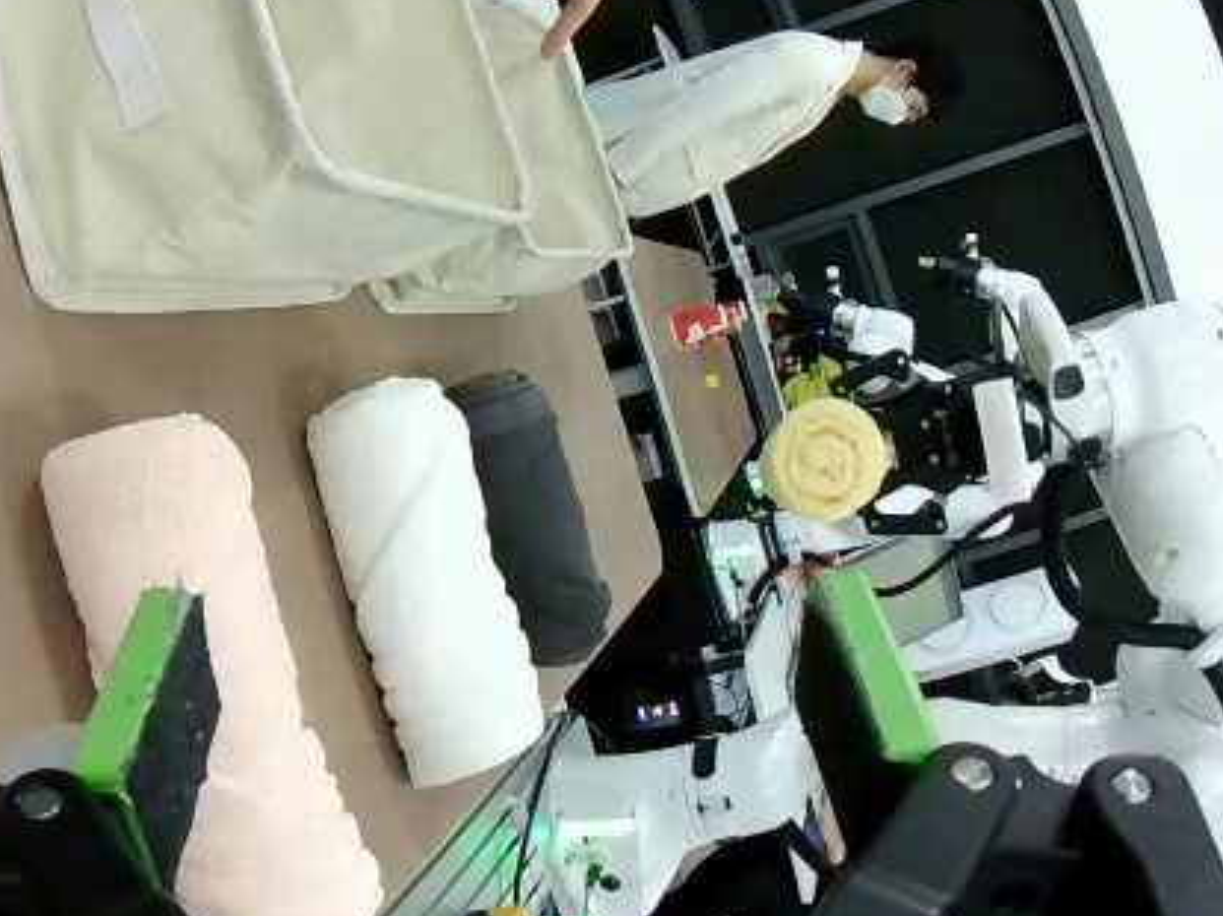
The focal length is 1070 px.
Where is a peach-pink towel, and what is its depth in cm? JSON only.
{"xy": [267, 790], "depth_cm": 33.8}
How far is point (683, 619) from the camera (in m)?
2.025
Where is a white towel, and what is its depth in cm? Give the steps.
Pixel: (423, 577)
Edge pixels: (372, 386), (480, 773)
Span in the image = √((480 - 372)² + (773 - 386)²) = 402 px
True span ≈ 20.9 cm
Distance from the camera = focal length × true span / span in the image = 1070 × 20.9 / 402 = 55.6 cm
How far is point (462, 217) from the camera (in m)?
0.514
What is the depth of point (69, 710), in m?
0.347
